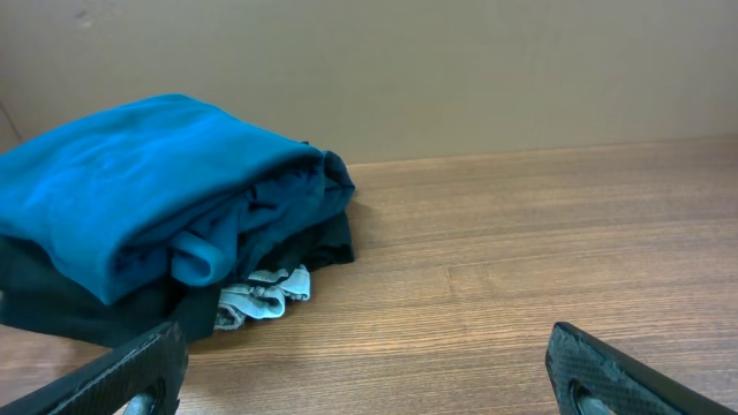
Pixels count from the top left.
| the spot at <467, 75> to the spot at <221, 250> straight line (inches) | 17.3 |
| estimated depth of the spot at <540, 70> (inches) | 21.6 |
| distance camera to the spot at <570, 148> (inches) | 24.0 |
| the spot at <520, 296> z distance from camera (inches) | 13.3 |
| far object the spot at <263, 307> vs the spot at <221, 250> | spot at <263, 307> |
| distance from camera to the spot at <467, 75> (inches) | 21.6 |
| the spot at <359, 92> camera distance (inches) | 22.0 |
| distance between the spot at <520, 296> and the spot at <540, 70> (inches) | 14.6 |
